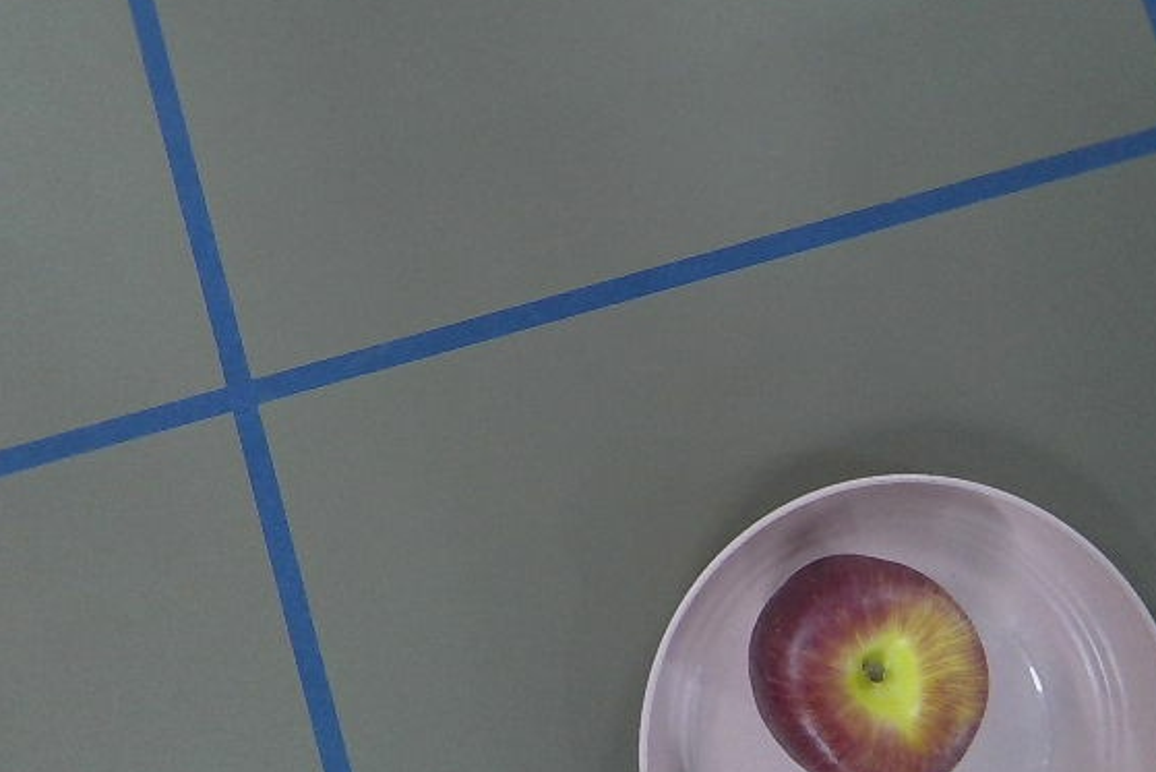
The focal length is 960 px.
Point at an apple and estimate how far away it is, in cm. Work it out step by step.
Pixel: (865, 657)
Endpoints: (789, 754), (948, 595)
Size in the image = √((948 - 789)² + (754 - 595)²) = 225 px
Real size ≈ 7.3 cm
Depth = focal length · real size / size in the image = 960 · 7.3 / 225 = 31.1 cm
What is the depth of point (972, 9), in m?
0.40
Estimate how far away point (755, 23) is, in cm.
39.6
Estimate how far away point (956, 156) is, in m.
0.39
